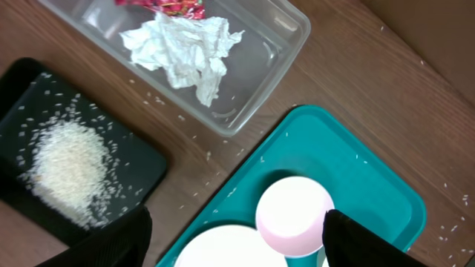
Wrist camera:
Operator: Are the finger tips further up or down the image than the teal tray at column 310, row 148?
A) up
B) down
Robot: B
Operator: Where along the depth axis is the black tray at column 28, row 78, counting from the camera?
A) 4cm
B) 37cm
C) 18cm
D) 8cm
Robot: B
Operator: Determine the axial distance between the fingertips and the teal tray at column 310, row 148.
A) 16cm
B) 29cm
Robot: B
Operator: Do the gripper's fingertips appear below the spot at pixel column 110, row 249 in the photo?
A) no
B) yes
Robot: A
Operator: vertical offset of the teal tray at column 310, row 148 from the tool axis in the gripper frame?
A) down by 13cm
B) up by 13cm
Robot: A
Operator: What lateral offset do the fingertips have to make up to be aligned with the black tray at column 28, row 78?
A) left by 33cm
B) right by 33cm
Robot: A
